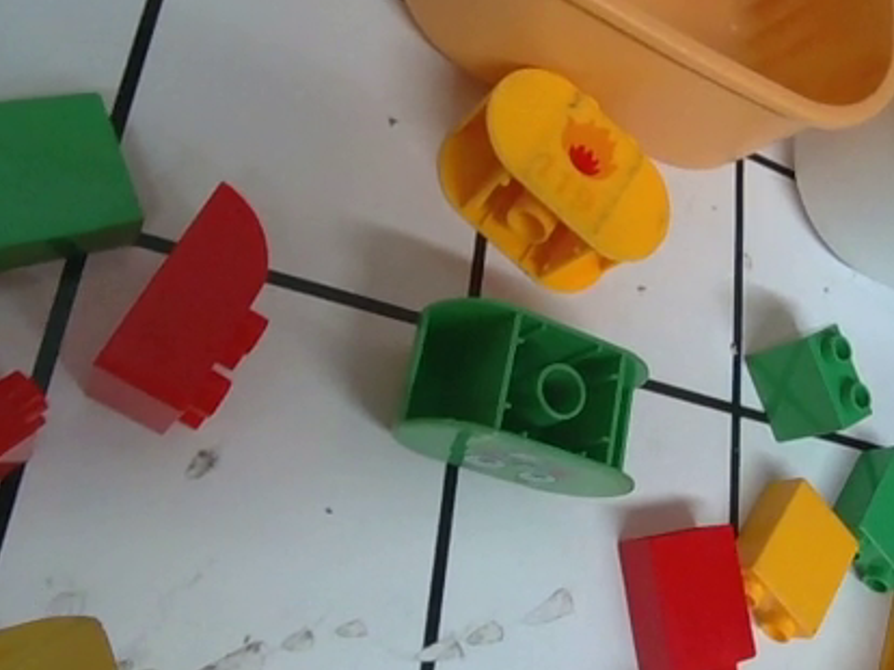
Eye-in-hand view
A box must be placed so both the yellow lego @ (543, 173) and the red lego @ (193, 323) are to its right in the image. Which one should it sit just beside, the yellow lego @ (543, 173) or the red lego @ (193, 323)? the red lego
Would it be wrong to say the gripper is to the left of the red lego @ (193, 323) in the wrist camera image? yes
